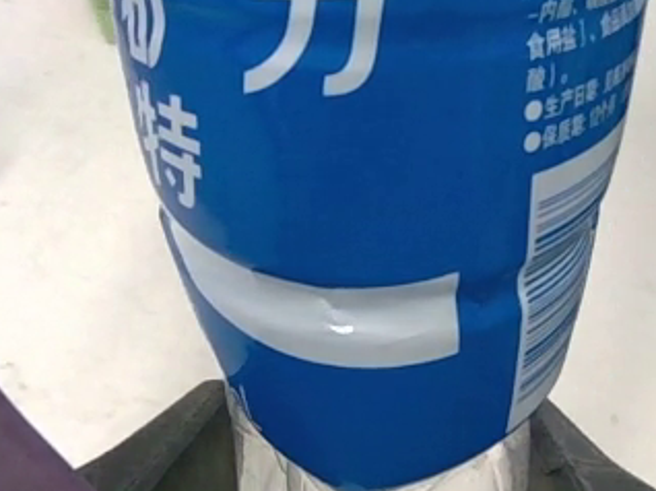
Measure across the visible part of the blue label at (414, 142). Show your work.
Physical size ≈ 4.9 cm
Edges: (139, 142), (615, 142)
Size in the image = 615 - 139 = 476 px
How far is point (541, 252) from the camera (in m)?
0.09
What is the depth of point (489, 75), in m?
0.08
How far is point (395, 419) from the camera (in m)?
0.10
